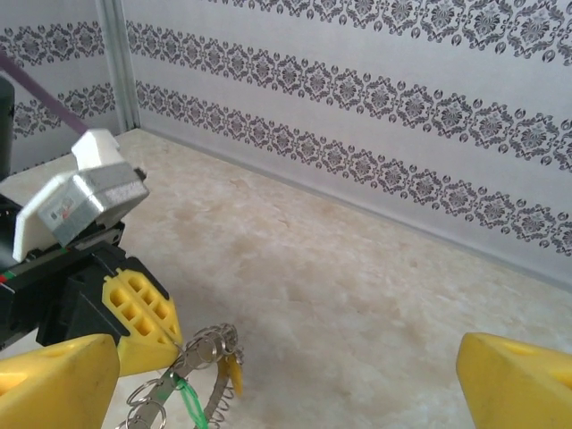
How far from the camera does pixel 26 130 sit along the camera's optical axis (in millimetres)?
736

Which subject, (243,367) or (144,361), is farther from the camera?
(243,367)

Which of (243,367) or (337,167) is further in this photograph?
(337,167)

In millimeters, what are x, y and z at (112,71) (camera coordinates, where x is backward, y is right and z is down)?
(-847, -423, -358)

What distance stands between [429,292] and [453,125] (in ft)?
0.89

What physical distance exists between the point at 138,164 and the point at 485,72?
25.92 inches

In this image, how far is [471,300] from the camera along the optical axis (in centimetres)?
51.8

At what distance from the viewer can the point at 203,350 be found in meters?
0.24

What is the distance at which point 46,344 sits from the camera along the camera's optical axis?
0.704 feet

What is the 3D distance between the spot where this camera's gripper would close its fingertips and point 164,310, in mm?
164

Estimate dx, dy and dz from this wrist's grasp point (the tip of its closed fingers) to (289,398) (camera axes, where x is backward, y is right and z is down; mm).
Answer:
(-287, 3, 160)

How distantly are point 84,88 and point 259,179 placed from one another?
1.558 ft

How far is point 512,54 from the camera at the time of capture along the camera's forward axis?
484 millimetres

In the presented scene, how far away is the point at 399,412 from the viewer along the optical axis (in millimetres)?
378

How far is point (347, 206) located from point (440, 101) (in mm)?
252

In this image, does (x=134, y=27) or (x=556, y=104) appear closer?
(x=556, y=104)

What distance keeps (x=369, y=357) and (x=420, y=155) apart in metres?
0.36

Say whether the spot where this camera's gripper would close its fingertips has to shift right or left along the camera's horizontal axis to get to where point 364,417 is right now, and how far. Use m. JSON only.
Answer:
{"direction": "right", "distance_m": 0.082}

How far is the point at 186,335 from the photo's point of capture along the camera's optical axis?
43.1 centimetres

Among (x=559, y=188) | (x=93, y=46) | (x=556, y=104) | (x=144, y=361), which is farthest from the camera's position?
(x=93, y=46)

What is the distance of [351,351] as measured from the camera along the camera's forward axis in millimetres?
433

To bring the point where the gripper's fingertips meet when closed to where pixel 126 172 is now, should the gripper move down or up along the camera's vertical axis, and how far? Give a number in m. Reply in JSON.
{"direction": "up", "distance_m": 0.061}

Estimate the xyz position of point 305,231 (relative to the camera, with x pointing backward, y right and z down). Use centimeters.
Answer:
(-61.6, 3.3, 2.2)

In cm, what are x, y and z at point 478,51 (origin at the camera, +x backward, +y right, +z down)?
(-50.1, 27.7, -24.1)

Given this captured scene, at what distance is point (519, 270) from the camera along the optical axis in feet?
1.97

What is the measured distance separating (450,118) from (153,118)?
71.0 centimetres

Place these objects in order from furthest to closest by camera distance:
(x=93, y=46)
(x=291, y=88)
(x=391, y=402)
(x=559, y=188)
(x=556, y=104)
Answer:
(x=93, y=46), (x=291, y=88), (x=559, y=188), (x=556, y=104), (x=391, y=402)
